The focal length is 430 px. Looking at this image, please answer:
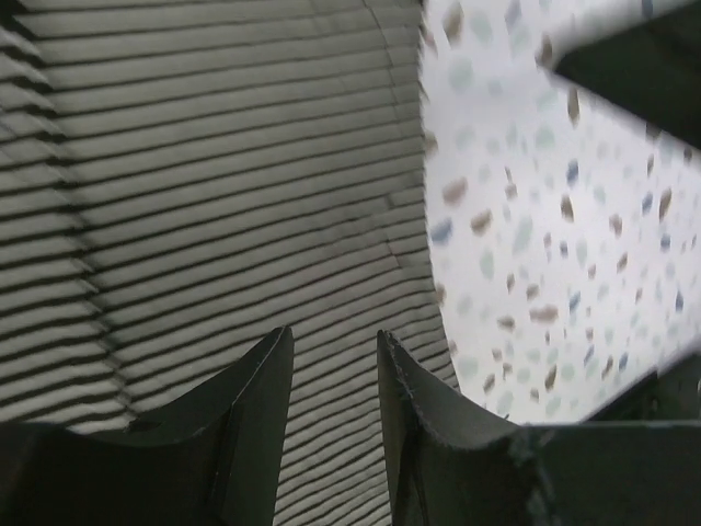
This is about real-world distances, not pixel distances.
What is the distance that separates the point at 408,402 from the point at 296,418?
185mm

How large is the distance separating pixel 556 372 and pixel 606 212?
0.14 meters

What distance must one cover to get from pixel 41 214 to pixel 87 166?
2.7cm

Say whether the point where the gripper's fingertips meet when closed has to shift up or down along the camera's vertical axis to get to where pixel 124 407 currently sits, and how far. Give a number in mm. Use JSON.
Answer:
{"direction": "down", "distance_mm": 45}

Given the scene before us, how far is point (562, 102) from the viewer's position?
293mm

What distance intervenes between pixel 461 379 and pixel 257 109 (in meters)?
0.22

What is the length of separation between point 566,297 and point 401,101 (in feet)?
0.68

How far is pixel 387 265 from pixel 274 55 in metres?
0.13

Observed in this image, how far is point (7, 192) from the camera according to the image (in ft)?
0.56

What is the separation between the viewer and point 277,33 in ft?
0.67

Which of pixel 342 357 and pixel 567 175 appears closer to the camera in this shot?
pixel 342 357

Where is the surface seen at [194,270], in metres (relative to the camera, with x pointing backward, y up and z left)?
(-0.209, -0.002, 0.080)

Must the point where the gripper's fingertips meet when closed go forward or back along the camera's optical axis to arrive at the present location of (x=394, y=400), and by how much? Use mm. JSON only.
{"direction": "back", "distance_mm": 59}

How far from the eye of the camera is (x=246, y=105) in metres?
0.20

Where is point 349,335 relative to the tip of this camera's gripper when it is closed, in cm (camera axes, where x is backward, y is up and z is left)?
(-10.8, -1.7, -0.4)

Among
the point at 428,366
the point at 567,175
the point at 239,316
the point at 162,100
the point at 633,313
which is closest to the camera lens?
the point at 162,100

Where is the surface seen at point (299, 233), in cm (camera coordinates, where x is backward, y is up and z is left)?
(-22.9, 1.7, 3.1)

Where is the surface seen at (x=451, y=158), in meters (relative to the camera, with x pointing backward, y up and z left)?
(-0.262, 0.067, -0.058)

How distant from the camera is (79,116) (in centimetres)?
17.6

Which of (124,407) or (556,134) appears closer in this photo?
(124,407)

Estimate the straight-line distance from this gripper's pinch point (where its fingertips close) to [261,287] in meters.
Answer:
0.09

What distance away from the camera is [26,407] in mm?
190

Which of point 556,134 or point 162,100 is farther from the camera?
point 556,134

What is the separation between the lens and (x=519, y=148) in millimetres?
285

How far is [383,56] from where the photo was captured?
0.752 feet

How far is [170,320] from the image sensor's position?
0.21 metres

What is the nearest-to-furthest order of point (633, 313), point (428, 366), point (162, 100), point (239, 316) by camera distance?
1. point (162, 100)
2. point (239, 316)
3. point (428, 366)
4. point (633, 313)
